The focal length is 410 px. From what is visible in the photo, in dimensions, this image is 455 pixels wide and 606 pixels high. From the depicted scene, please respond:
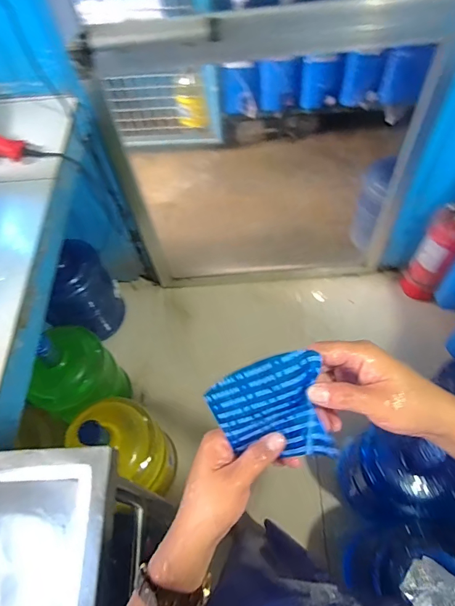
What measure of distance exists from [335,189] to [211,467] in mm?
1888

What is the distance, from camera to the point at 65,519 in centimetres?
51.5

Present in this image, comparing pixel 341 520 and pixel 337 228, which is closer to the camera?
pixel 341 520

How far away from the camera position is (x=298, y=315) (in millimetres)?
1651

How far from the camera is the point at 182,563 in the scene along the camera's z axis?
322mm

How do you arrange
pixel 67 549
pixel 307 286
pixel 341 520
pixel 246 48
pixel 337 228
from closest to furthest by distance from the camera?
1. pixel 67 549
2. pixel 246 48
3. pixel 341 520
4. pixel 307 286
5. pixel 337 228

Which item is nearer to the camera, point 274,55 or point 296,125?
point 274,55

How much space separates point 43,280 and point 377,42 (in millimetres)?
940

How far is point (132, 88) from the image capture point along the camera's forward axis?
1897 mm

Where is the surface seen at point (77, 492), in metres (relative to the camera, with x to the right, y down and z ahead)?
(-0.193, 0.245, 0.526)

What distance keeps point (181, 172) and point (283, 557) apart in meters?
1.758

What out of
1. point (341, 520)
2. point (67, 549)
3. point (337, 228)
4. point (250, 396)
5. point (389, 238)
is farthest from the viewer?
point (337, 228)

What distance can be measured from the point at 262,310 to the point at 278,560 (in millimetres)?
993

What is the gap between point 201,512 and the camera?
0.326 meters

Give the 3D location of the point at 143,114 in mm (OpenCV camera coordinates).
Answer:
(-414, -932, 2017)

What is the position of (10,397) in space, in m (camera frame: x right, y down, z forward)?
(-0.358, 0.156, 0.672)

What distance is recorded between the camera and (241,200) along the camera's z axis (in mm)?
2118

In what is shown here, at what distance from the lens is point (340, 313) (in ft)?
5.202

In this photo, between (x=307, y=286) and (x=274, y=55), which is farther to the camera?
(x=307, y=286)

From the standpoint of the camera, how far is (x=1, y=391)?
65.6 cm

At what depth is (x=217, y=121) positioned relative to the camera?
1.981 metres

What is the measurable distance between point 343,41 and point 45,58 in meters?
0.688

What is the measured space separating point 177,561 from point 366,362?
21.7 cm
